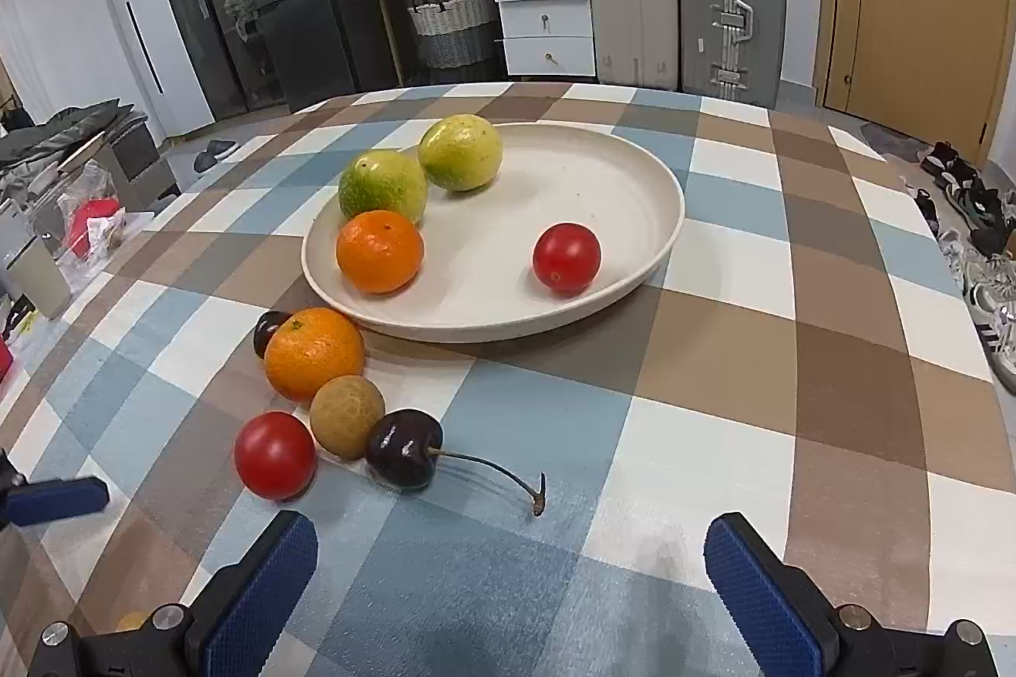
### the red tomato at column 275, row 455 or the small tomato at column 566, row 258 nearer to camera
The red tomato.

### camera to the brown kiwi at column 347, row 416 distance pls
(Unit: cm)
15.6 centimeters.

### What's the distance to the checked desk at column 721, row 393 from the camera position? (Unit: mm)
169 millimeters.

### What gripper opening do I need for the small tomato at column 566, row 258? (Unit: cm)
2.9 centimeters.

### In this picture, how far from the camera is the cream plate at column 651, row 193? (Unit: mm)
234 millimeters.

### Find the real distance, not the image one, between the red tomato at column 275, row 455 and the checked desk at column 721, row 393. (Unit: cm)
16.4 centimeters.

